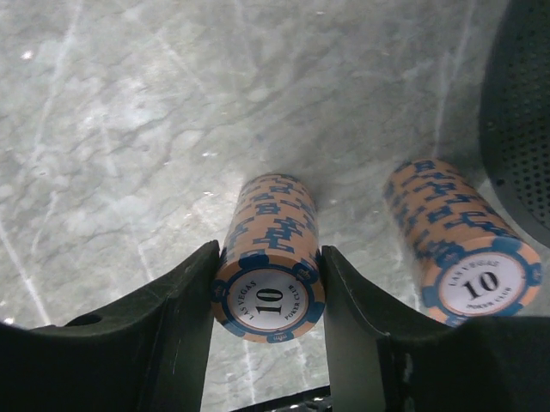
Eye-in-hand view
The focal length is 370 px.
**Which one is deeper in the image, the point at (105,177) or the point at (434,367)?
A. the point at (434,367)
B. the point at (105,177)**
B

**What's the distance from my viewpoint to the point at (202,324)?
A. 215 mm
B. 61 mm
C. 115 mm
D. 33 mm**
C

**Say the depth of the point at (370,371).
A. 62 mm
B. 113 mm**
A

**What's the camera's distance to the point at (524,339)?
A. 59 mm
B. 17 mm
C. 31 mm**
C

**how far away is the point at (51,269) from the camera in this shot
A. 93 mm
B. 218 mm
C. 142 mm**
B

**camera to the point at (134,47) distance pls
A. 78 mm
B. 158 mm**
B

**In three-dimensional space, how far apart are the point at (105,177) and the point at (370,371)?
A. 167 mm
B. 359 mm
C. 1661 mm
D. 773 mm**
A

